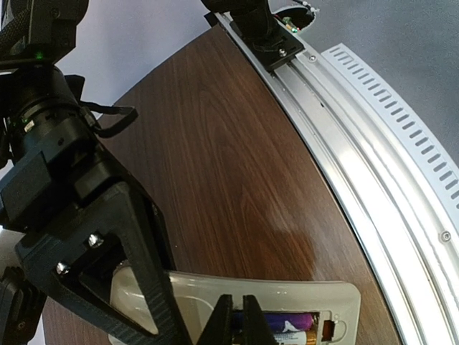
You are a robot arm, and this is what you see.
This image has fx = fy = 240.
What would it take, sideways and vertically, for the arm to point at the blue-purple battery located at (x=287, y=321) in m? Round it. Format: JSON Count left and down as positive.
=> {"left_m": -0.02, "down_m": 0.01}
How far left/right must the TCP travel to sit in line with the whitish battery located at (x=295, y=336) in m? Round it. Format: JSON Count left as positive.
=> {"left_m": -0.03}
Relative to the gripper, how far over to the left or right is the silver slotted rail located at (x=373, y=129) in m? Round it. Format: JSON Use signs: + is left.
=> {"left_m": -0.15}
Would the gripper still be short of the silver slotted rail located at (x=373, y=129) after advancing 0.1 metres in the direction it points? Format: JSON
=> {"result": true}
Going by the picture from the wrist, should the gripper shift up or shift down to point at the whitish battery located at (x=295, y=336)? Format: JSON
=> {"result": "down"}
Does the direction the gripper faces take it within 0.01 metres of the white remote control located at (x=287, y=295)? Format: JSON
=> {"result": false}
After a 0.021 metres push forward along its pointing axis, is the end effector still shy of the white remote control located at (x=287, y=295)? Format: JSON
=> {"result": false}
